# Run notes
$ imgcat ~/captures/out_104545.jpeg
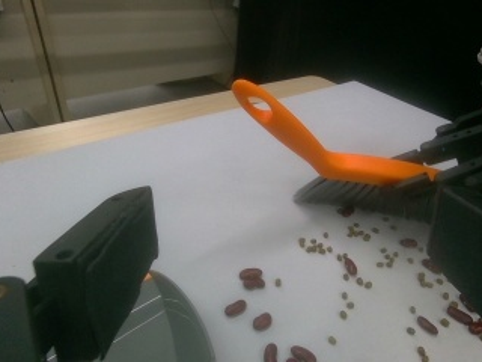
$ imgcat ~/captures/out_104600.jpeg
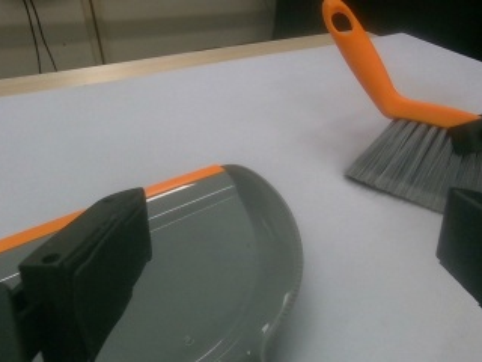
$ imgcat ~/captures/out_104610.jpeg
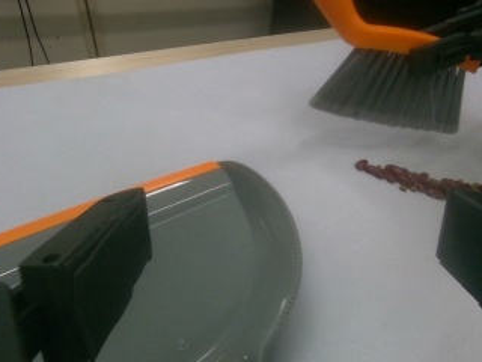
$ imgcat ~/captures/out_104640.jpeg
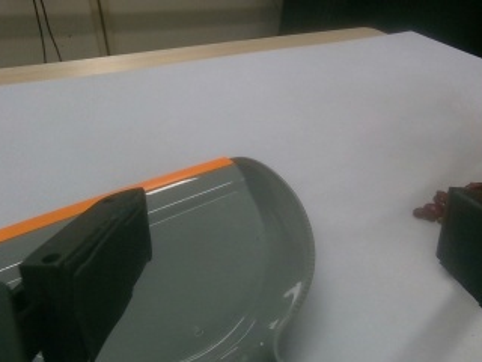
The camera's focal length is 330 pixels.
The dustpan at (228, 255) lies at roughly twenty centimetres from the camera.
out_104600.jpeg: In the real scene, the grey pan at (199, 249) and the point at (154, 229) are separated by three centimetres, point to point.
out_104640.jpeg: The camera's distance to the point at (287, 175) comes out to twenty-six centimetres.
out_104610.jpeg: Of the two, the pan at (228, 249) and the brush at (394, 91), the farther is the brush.
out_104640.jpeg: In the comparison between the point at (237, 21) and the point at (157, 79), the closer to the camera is the point at (157, 79).
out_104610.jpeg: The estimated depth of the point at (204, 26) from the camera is one hundred fifty-six centimetres.
